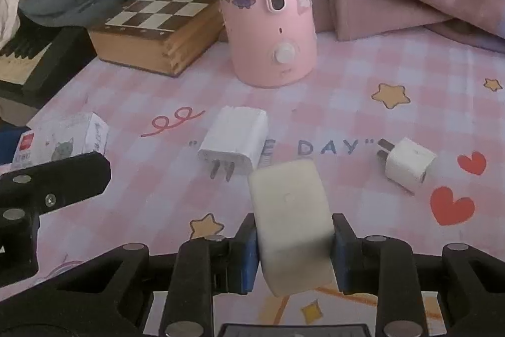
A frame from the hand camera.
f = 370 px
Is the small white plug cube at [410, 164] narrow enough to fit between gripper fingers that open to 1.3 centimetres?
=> no
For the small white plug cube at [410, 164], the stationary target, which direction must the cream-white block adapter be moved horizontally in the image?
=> right
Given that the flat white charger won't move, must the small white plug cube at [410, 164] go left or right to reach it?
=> left
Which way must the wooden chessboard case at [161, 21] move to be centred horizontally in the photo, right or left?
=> right
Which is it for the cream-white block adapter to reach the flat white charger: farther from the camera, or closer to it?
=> farther
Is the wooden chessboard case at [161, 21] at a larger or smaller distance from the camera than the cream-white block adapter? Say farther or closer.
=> farther
